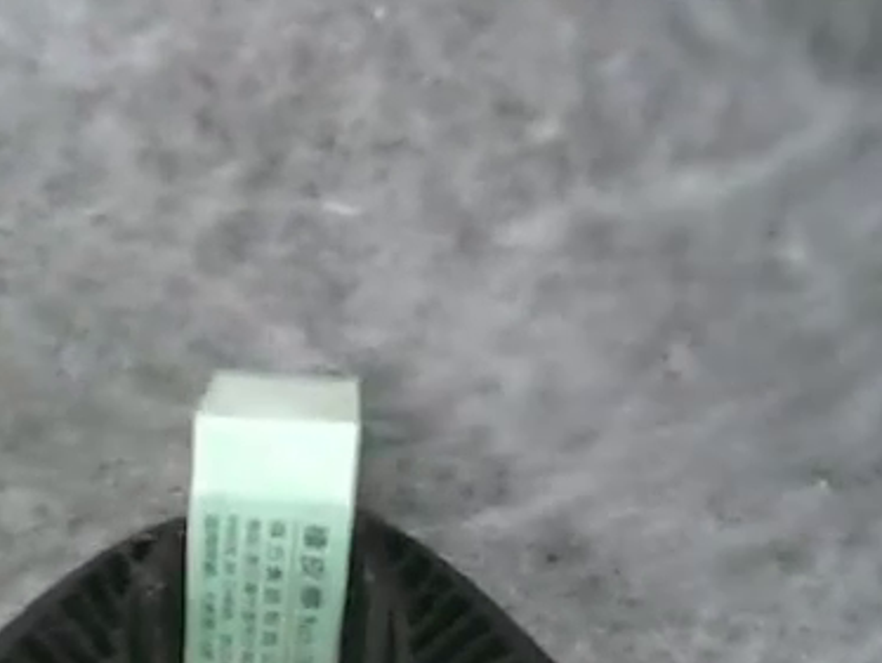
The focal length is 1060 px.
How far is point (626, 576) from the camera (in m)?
0.120
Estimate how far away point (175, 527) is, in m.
0.115
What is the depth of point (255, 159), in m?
0.105
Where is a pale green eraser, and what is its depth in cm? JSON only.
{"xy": [272, 527], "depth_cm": 10.8}
